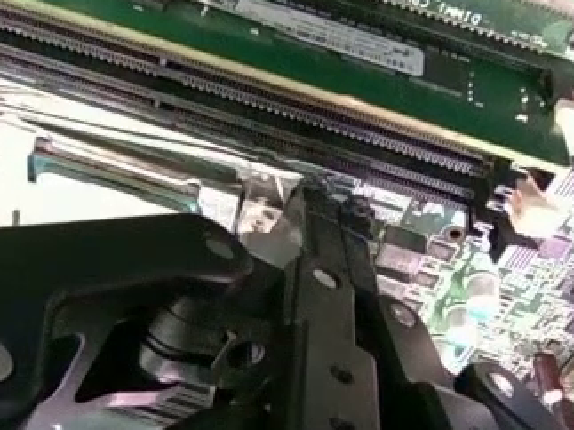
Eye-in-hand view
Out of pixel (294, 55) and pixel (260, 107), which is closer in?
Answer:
It looks like pixel (294, 55) is nearer.
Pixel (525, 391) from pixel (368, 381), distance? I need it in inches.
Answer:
Close to 1.6 in.
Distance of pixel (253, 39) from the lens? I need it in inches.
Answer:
Somewhere near 4.5 in.
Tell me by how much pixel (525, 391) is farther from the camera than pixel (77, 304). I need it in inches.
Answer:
1.3 in farther.
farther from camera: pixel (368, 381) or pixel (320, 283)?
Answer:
The more distant is pixel (320, 283).
